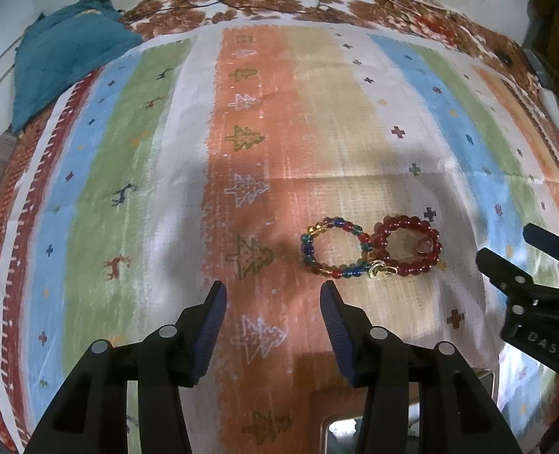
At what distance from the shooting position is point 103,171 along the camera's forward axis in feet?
0.785

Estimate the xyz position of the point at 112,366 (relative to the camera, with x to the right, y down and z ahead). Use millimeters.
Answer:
(-56, 47, 56)

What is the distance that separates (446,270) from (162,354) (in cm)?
24.5

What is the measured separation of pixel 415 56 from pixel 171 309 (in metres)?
0.611

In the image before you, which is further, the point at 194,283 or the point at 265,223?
the point at 265,223

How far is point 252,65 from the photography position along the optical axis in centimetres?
30.8

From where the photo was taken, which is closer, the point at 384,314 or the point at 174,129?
the point at 384,314

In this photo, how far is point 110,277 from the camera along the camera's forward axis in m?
0.191

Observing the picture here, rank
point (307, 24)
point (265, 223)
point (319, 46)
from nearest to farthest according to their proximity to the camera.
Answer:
point (265, 223) → point (319, 46) → point (307, 24)

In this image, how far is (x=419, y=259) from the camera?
0.667 ft

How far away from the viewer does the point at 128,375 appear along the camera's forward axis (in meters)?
0.060

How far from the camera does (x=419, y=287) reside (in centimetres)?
19.2

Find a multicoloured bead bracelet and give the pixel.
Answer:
[333,249]

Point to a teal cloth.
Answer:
[65, 56]

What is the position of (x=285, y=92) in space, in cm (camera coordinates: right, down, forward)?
(0.9, -17.7, 28.3)

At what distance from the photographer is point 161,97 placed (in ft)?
0.939

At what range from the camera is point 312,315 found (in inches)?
7.21

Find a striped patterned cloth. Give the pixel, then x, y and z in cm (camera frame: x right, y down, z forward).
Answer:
(151,165), at (-14.4, -6.9, 23.8)

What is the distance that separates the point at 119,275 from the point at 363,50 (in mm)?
514

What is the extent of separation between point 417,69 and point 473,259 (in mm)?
367

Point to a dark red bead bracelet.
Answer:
(409, 249)
